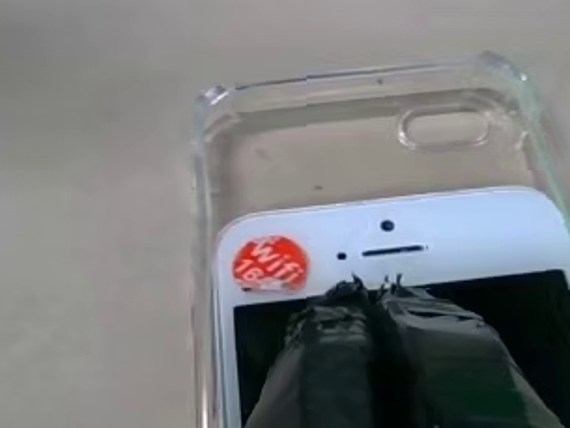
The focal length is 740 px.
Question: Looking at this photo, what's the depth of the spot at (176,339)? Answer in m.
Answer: Looks like 0.108 m.

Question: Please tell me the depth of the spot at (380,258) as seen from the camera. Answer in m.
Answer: Somewhere near 0.111 m.

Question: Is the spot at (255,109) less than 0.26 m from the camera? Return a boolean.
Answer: True

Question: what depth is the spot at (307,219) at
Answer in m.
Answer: Close to 0.114 m.

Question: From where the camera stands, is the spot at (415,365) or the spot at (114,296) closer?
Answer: Looks like the spot at (415,365).

